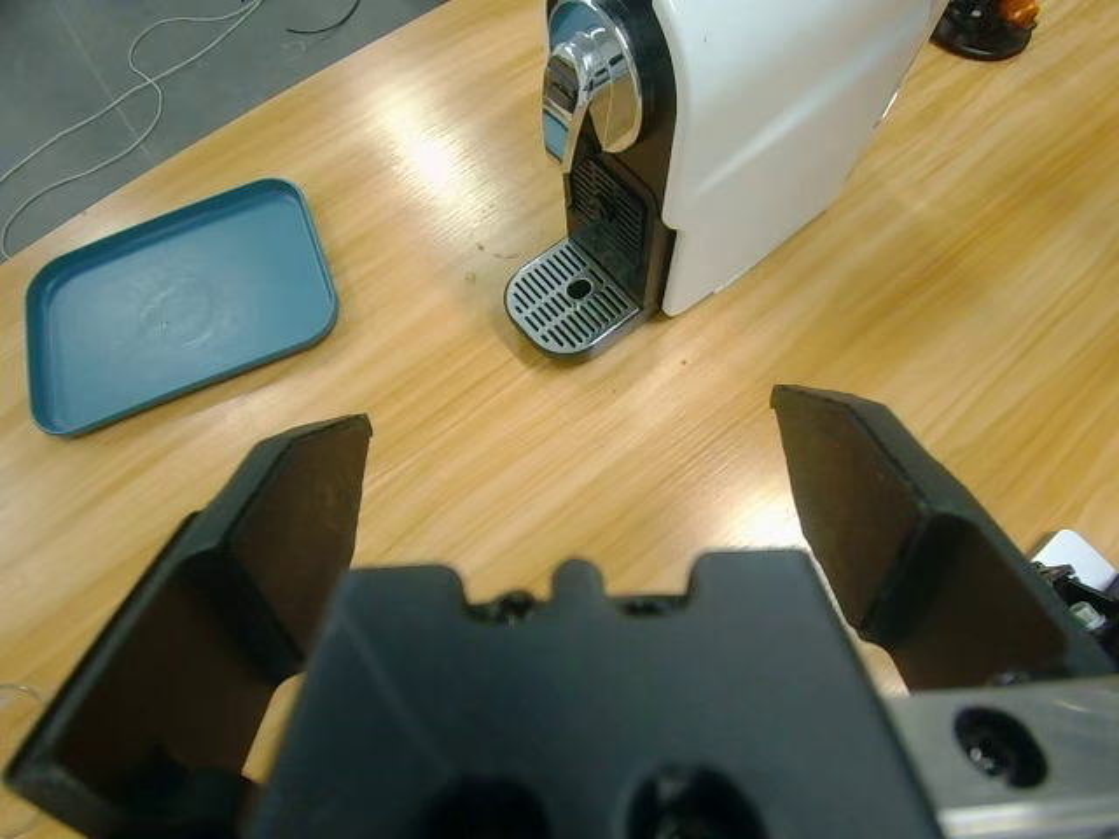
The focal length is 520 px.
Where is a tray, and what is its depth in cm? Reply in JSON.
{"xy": [175, 325], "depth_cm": 40.3}
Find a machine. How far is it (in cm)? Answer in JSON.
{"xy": [770, 124], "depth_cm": 26.6}
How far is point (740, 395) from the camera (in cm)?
37.0
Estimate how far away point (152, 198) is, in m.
0.45
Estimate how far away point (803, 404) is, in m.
0.11
